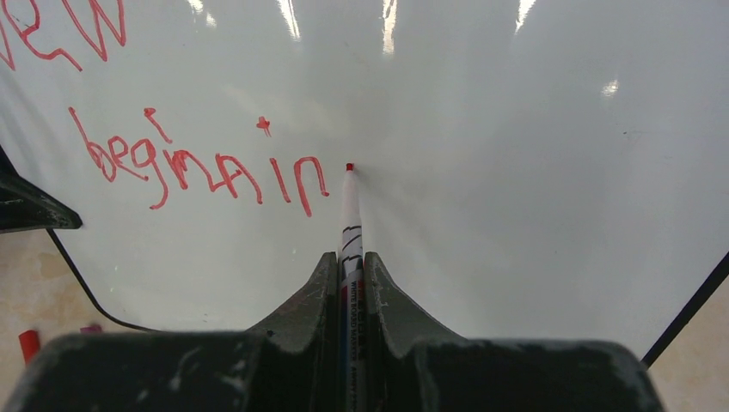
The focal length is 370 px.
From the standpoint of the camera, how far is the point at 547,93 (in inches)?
5.67

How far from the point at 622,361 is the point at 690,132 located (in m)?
0.152

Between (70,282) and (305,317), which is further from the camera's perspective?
(70,282)

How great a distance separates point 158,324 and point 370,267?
0.288 meters

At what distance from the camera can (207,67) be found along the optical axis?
6.74 inches

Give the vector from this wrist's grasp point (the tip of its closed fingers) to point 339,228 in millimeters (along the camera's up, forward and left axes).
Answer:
(9, 61, 10)

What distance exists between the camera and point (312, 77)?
0.163m

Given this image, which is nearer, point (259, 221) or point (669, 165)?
point (669, 165)

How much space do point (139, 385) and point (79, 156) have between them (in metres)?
0.255

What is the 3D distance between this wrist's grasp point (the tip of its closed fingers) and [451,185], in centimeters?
6.2

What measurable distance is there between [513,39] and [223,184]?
0.533ft

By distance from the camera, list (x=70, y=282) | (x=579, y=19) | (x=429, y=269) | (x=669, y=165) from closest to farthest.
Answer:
(x=579, y=19) < (x=669, y=165) < (x=429, y=269) < (x=70, y=282)

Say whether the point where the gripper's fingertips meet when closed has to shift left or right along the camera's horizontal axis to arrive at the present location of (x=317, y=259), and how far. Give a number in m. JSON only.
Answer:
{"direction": "left", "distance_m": 0.025}

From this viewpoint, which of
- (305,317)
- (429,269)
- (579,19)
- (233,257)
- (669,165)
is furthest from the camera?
(233,257)

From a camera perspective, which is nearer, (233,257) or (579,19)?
(579,19)

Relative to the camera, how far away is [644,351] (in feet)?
0.682

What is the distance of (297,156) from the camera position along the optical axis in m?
0.188

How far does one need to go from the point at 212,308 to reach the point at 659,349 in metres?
0.296

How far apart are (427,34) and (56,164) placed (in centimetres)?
24.5

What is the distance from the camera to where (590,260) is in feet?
0.598

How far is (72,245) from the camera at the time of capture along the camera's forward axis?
0.285 m

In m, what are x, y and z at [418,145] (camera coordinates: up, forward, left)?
(0.029, 0.169, -0.024)

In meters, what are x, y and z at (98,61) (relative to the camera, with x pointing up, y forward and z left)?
(0.073, 0.183, 0.133)

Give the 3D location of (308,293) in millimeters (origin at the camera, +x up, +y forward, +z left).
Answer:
(-22, 95, 14)

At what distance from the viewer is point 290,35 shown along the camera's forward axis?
0.506 feet

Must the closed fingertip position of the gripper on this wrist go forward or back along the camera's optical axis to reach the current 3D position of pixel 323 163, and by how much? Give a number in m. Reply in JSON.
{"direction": "forward", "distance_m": 0.038}

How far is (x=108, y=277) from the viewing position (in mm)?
300
